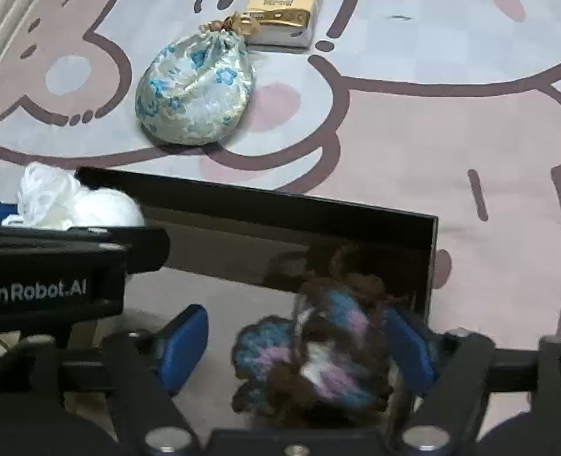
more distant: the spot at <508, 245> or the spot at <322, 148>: the spot at <322, 148>
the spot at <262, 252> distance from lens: 0.245 m
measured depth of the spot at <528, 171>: 0.239 m
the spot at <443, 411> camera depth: 0.062 m
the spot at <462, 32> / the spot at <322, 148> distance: 0.145 m
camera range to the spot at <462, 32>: 0.280 m
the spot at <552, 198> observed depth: 0.230 m
